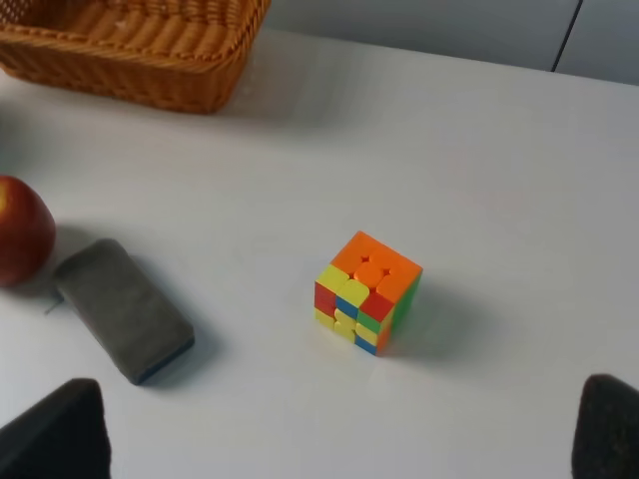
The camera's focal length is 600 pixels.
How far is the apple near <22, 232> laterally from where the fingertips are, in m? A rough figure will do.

Around 0.21 metres to the left.

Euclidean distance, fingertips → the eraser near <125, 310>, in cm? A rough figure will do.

34 centimetres, roughly.

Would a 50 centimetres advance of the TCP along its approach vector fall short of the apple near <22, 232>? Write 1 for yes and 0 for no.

0

